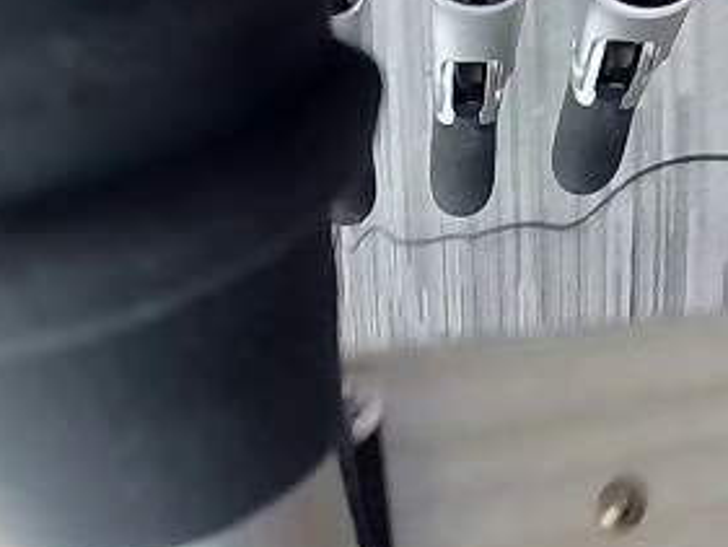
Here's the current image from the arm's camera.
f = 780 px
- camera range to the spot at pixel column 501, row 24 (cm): 15.9
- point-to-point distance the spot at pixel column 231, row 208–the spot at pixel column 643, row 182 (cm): 96.5
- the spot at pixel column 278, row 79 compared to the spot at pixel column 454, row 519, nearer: spot at pixel column 278, row 79
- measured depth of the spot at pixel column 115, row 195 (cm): 4.9
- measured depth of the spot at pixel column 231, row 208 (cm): 5.2
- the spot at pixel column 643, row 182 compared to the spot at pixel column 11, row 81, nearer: spot at pixel column 11, row 81
